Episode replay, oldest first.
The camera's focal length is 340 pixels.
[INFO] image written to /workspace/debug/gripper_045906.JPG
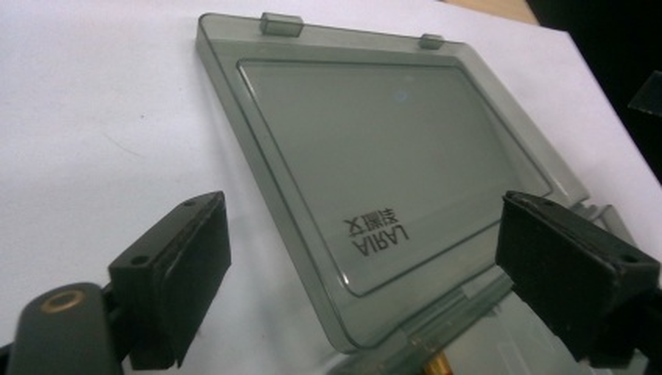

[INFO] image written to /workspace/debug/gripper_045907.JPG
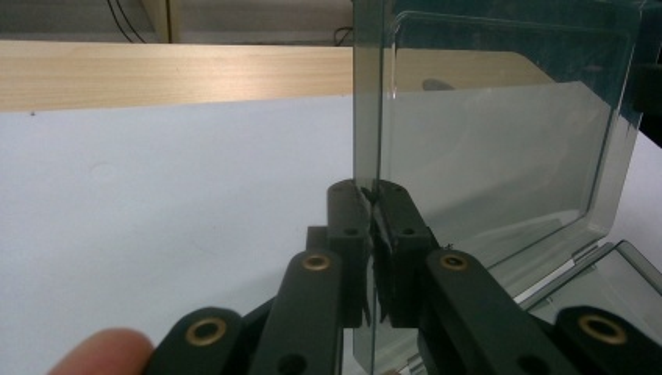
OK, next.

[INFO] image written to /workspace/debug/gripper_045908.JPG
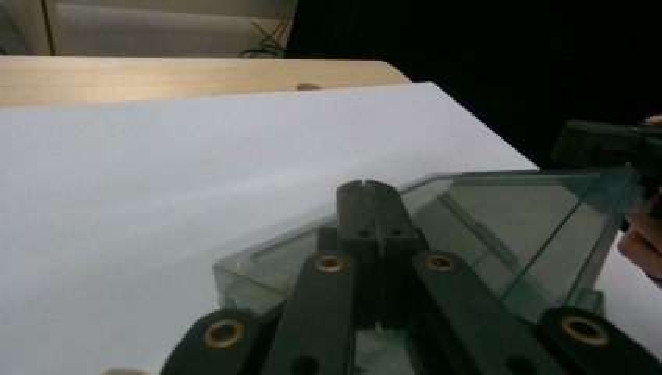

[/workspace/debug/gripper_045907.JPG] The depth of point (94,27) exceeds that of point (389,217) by 1180 mm.
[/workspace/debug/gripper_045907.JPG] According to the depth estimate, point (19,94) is 214 mm from the camera.
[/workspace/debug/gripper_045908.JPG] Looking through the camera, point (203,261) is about 203 mm away.
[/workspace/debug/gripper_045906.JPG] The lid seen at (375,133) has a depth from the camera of 174 mm.
